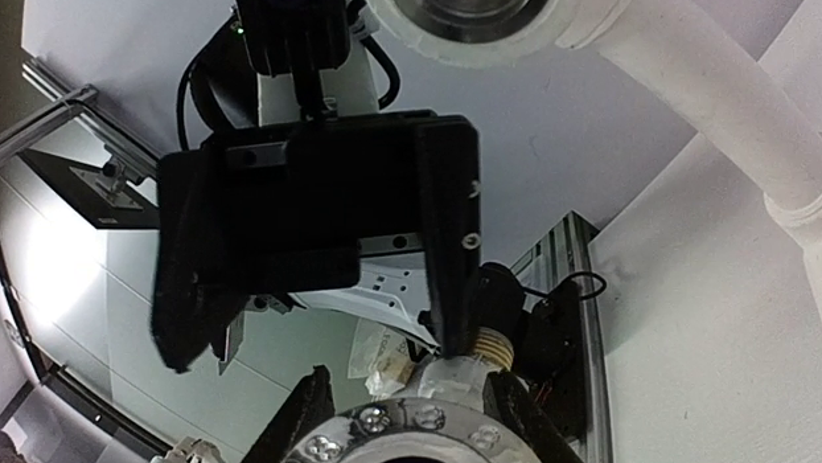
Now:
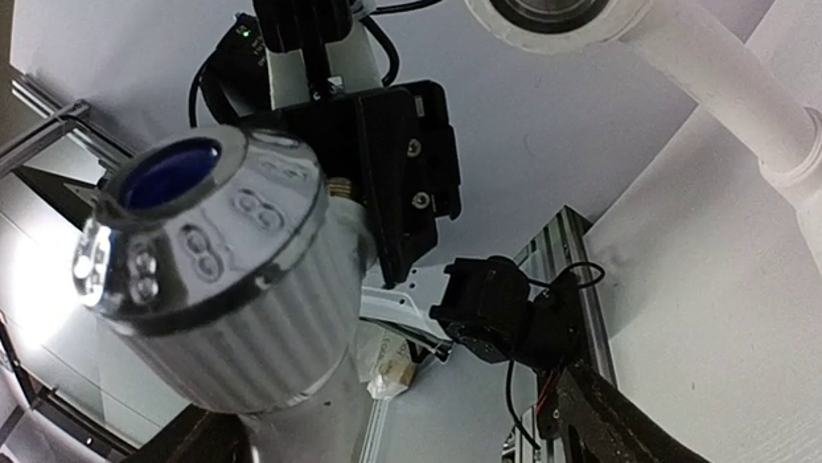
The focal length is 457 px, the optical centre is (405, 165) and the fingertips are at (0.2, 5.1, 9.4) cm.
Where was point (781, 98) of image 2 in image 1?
[793, 124]
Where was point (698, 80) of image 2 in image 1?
[689, 98]
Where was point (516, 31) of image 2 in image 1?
[429, 39]
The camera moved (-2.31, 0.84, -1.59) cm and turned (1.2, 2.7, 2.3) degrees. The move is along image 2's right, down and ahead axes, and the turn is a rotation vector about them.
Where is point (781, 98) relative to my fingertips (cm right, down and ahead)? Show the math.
Match in image 1: (793, 124)
Lens distortion: too large to triangulate
Estimated depth ≈ 11.5 cm
Right of the camera ≈ 12.5 cm
Down from the camera ≈ -2.2 cm
Offset = (right, down, depth) − fingertips = (12.5, -2.2, 11.5) − (0.2, 5.1, 9.4) = (12.3, -7.3, 2.1) cm
Between the fingers? no
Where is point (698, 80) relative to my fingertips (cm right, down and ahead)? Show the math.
Match in image 1: (689, 98)
Lens distortion: too large to triangulate
Estimated depth ≈ 11.7 cm
Right of the camera ≈ 8.9 cm
Down from the camera ≈ -2.6 cm
Offset = (right, down, depth) − fingertips = (8.9, -2.6, 11.7) − (0.2, 5.1, 9.4) = (8.7, -7.7, 2.3) cm
Between the fingers? no
